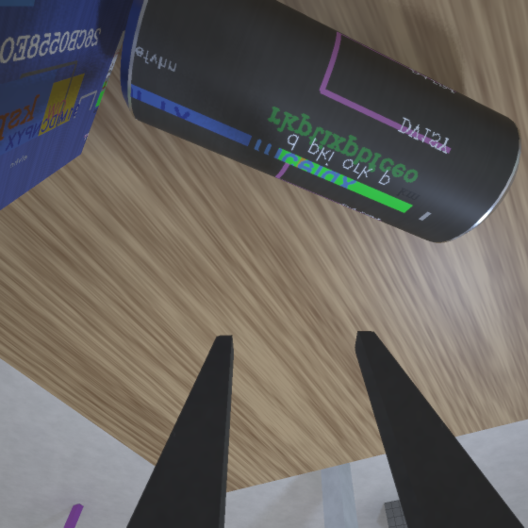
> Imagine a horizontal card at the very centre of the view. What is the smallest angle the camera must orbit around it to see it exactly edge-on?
55 deg.
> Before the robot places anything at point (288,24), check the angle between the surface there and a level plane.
59 deg.
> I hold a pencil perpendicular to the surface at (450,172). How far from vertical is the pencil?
14 deg.
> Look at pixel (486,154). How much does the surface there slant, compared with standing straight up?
56 deg.
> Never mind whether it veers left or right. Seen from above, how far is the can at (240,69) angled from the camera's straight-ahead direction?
73 deg.
